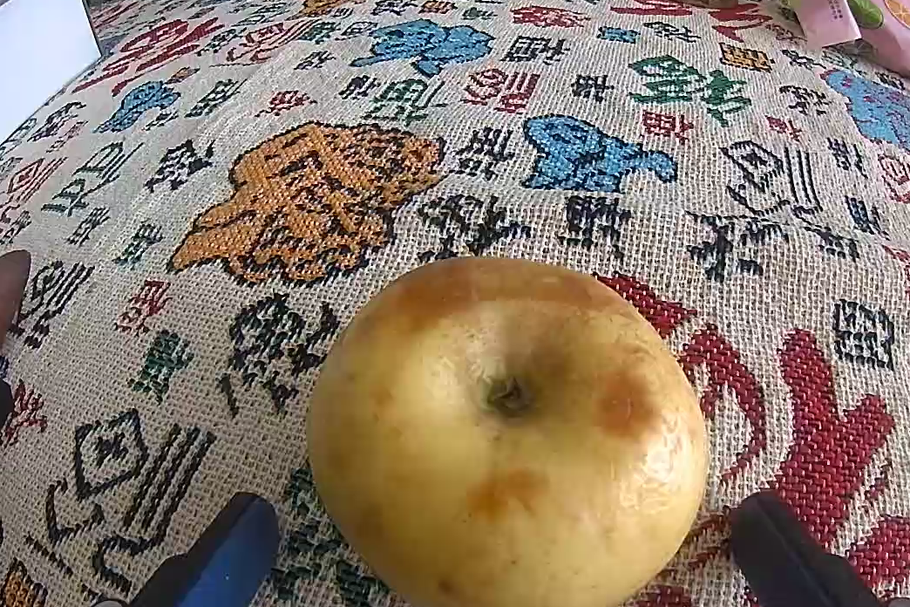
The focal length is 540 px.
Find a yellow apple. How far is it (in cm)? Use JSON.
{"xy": [505, 437], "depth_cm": 7.3}
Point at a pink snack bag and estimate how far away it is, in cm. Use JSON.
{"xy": [840, 0], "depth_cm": 24.2}
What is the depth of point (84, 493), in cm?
11.0
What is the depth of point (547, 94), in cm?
21.6
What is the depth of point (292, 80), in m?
0.235
